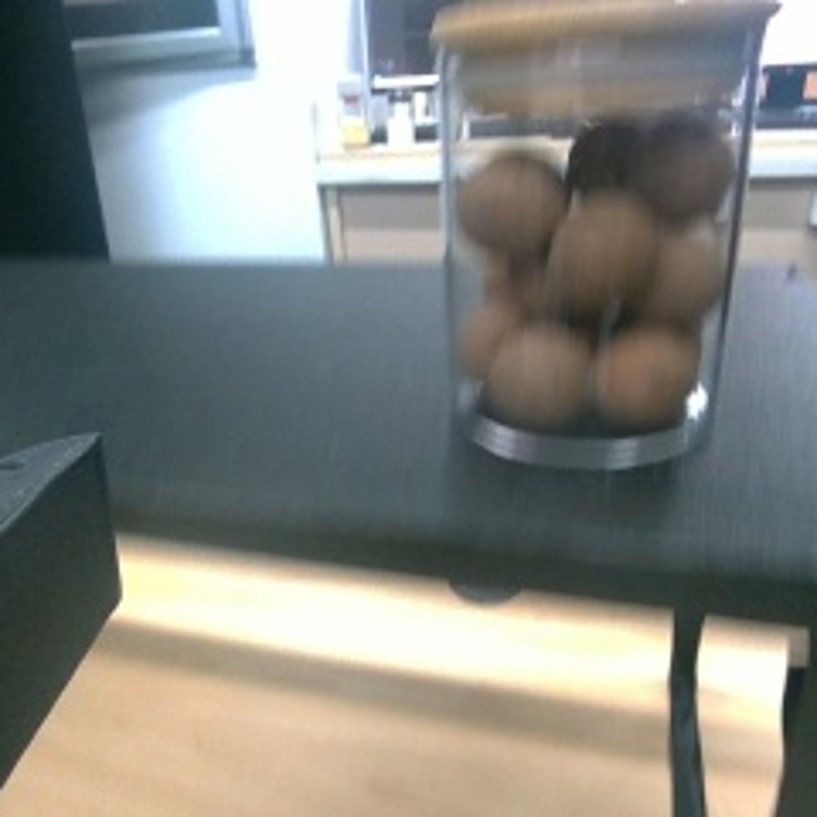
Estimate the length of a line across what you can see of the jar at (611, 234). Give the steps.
True span ≈ 6.2 cm
Edge pixels: (447, 234), (737, 234)
Span in the image = 737 - 447 = 290 px
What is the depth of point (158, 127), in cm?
162.3
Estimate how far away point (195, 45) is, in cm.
150.3
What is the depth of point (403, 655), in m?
0.413
